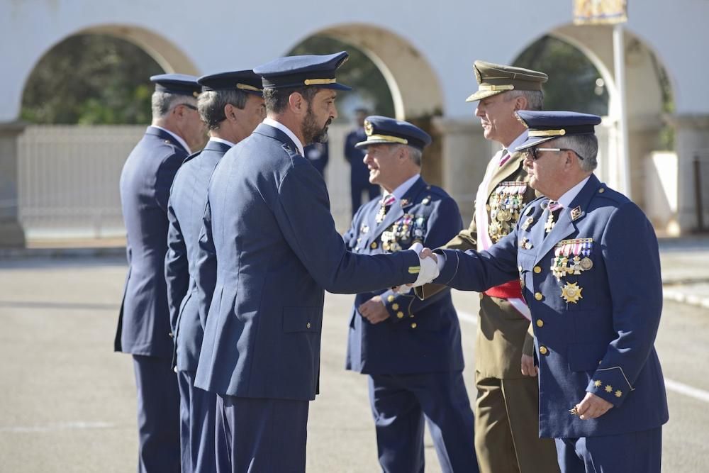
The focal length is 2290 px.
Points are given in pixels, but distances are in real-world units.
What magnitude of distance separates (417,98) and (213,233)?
34.4m

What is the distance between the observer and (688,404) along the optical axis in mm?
15437

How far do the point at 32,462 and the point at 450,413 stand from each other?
3182 mm

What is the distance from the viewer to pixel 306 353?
8172 millimetres

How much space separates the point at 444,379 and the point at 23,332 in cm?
1144

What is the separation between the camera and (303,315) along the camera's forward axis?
8.12m

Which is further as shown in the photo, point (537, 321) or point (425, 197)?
point (425, 197)

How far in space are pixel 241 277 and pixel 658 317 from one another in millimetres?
1464

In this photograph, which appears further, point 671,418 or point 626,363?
point 671,418

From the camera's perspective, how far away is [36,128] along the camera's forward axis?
1661 inches

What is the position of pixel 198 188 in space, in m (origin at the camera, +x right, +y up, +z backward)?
(-0.65, 0.20, -9.52)

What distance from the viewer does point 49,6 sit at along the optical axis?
3741 centimetres

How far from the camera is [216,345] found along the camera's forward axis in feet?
26.9

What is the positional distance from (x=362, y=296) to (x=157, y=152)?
1.39 metres

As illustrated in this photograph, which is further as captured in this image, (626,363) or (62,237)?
(62,237)

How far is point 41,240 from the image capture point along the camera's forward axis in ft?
139

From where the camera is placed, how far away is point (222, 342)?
816 centimetres

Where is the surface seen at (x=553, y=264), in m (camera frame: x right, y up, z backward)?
(0.71, -0.10, -8.16)

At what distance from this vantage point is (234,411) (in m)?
8.10

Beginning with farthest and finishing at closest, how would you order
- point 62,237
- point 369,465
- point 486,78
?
point 62,237 → point 369,465 → point 486,78

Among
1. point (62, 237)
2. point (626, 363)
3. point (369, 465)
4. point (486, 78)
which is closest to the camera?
point (626, 363)

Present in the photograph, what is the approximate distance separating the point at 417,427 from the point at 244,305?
3.33 meters

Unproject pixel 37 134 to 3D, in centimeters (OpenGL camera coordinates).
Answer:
(-581, 187, -4197)
